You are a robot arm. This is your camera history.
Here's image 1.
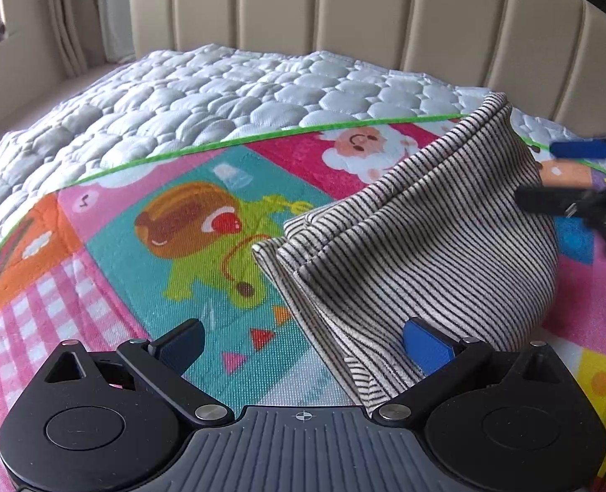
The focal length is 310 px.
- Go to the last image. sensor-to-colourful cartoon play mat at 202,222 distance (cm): 24.0
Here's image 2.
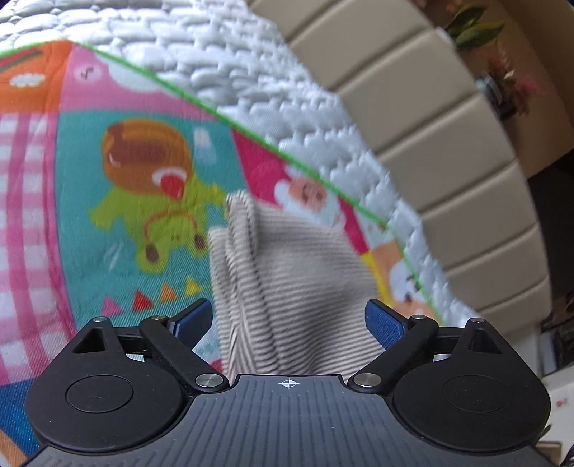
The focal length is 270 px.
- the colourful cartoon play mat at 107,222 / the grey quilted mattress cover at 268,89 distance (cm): 33.9
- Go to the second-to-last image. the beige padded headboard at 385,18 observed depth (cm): 47.2
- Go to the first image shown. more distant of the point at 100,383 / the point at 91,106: point at 91,106
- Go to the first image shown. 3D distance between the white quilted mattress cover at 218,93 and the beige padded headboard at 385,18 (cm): 36.1
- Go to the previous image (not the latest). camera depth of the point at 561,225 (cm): 25.3
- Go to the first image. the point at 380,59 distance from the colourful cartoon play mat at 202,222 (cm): 52.4
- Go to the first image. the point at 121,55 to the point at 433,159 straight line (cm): 149.8
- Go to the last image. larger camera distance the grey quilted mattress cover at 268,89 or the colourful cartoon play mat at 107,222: grey quilted mattress cover
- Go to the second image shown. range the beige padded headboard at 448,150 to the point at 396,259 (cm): 30.7
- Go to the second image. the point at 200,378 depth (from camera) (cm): 6.2
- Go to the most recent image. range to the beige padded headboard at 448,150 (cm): 51.2
